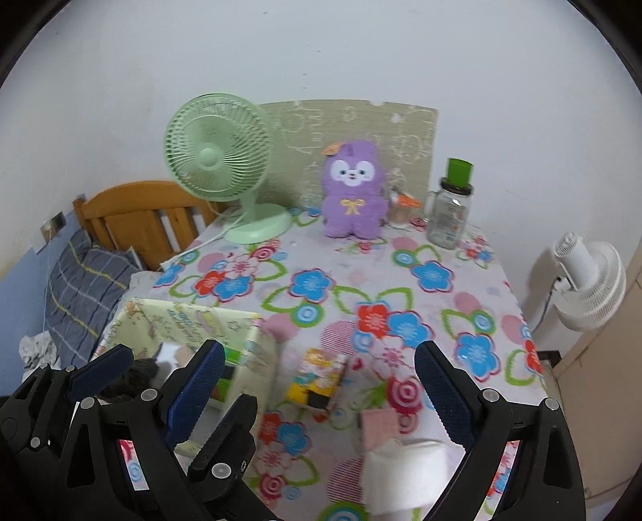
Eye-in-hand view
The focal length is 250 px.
Prompt: Which one would leave less free room on a small plate if set down on it, the cartoon tissue box near (317,380) or the purple plush toy?
Response: the purple plush toy

Prompt: For the sentence 'the purple plush toy is ___ than the cartoon tissue box near (317,380)', which word would give a correct statement, bigger or smaller?
Response: bigger

Prompt: Sweeping the green fan farther from the purple plush toy: fingers go on which side of the green fan, left or right, in the camera view?
Response: right

Prompt: Were the photo reflected across its horizontal midline, where would the green fan end up, left or right?
Response: left

